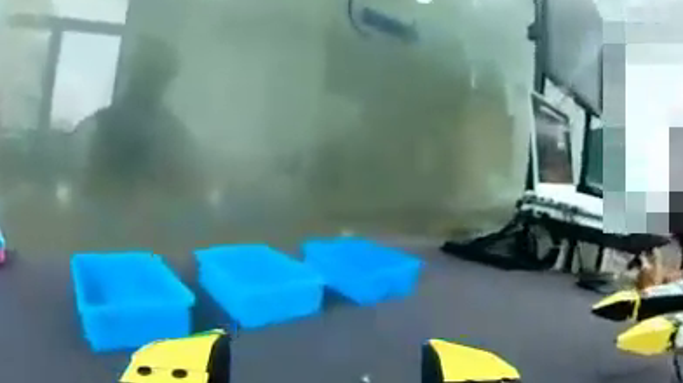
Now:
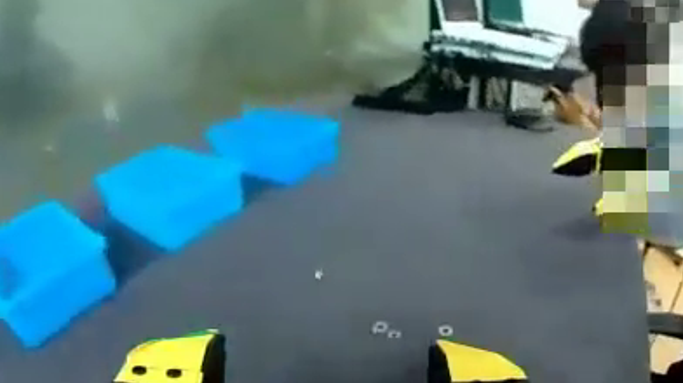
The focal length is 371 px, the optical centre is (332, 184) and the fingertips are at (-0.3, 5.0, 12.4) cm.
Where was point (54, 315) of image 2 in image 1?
[128, 336]
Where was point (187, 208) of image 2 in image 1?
[268, 295]
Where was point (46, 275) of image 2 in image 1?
[131, 303]
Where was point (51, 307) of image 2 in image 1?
[128, 328]
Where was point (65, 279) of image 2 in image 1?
[148, 312]
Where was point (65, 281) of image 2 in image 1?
[148, 313]
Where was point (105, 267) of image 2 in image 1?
[186, 319]
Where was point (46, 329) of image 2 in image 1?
[115, 343]
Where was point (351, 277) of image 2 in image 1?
out of view
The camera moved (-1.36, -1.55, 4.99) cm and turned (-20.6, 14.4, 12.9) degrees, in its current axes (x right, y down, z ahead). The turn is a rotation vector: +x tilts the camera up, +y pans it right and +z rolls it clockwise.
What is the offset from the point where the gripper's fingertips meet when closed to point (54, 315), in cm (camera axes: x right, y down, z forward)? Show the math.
Match in image 1: (128, 336)
Lens distortion: too large to triangulate
Depth by eye ≈ 22.7 cm
Right of the camera ≈ -22.9 cm
Down from the camera ≈ 10.9 cm
Offset = (right, down, depth) - fingertips = (-22.9, 10.9, 22.7) - (-0.3, 5.0, 12.4) = (-22.6, 5.9, 10.3) cm
Would the fingertips close on that exact spot? no
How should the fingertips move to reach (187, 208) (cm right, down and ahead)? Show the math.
Match in image 1: (268, 295)
Lens distortion: too large to triangulate
Depth by eye ≈ 34.1 cm
Right of the camera ≈ -14.1 cm
Down from the camera ≈ 2.3 cm
Offset = (right, down, depth) - fingertips = (-14.1, 2.3, 34.1) - (-0.3, 5.0, 12.4) = (-13.8, -2.7, 21.7) cm
Would the fingertips close on that exact spot? no
